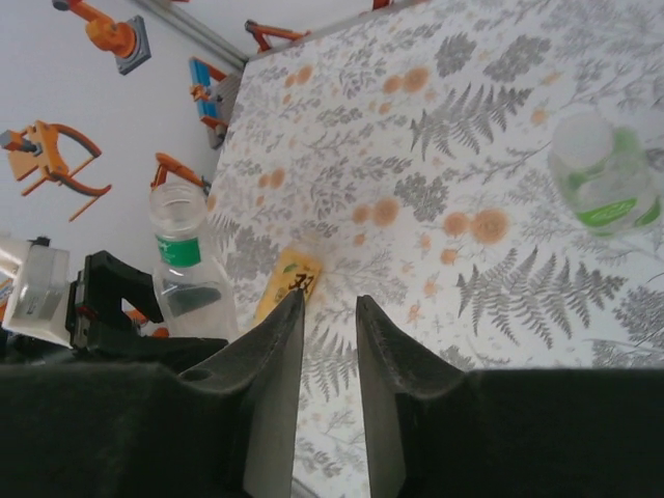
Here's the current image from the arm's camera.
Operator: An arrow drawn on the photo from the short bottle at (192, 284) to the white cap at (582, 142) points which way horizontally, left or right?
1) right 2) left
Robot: 1) right
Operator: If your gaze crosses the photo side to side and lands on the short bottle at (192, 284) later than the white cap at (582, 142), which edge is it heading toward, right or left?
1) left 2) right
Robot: 1) left
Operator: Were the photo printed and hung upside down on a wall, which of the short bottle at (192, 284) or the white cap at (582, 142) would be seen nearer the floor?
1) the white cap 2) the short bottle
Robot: 1) the white cap
